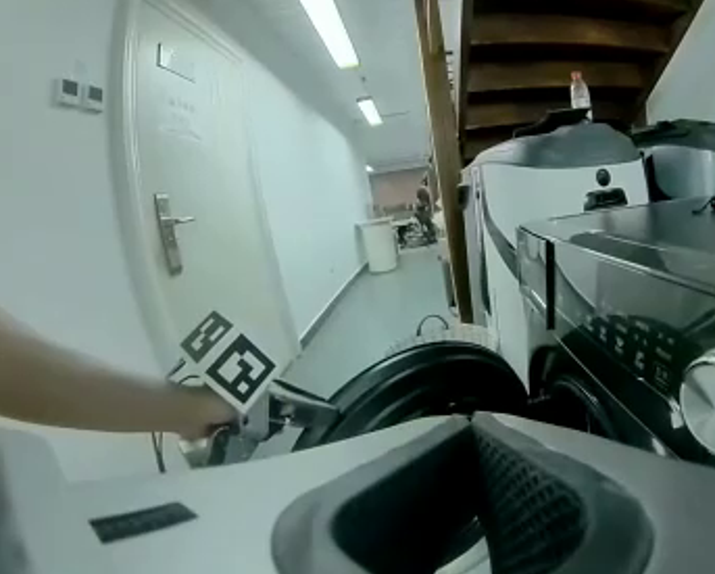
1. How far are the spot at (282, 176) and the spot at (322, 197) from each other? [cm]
92.0 cm
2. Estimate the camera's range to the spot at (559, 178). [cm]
68.4 cm
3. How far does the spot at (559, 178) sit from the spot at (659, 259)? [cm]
65.1 cm
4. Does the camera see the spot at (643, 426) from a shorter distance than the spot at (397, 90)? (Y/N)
Y
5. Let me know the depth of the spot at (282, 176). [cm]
261.7 cm
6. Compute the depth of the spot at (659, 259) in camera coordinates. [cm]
17.0 cm
